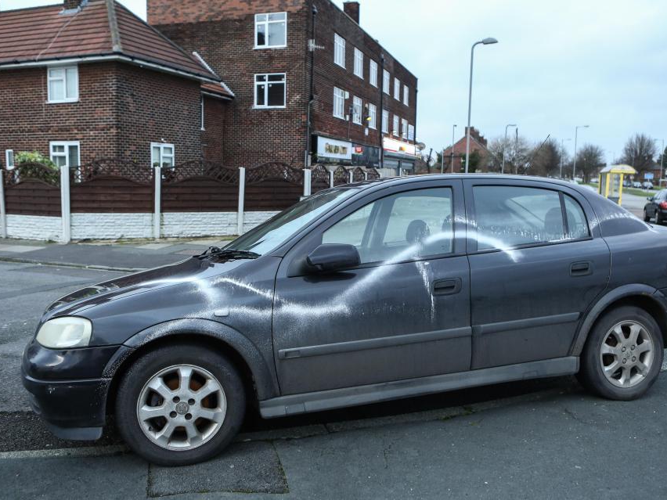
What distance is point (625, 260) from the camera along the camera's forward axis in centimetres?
429

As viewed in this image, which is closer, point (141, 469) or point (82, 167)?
point (141, 469)

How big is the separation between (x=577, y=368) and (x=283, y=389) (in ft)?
6.91

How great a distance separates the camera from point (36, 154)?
19335 mm

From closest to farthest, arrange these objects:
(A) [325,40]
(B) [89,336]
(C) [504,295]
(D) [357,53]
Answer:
(B) [89,336]
(C) [504,295]
(A) [325,40]
(D) [357,53]

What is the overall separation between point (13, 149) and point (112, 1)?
6.29m

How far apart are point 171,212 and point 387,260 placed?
1330cm

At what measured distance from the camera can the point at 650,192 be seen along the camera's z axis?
71.9 metres

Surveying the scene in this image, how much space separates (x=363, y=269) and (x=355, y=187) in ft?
2.32

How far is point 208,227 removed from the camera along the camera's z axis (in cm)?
1675

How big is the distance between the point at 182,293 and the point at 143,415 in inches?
27.2

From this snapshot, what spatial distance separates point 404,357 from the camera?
3.75 meters

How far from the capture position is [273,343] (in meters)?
3.51

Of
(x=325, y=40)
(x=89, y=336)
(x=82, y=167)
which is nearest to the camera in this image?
(x=89, y=336)

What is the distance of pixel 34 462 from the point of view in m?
3.50

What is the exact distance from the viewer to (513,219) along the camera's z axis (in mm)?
4198

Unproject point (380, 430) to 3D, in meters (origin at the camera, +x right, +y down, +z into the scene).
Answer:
(0.30, 1.16, 3.93)

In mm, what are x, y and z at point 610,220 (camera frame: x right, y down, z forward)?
(2021, -217, 4436)

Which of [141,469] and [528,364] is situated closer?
[141,469]

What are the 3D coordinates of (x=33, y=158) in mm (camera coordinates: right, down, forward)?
(-9179, -2801, 18943)

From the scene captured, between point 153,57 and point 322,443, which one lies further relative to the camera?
point 153,57

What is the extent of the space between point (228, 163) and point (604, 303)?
1029 inches

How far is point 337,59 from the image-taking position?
31.7m
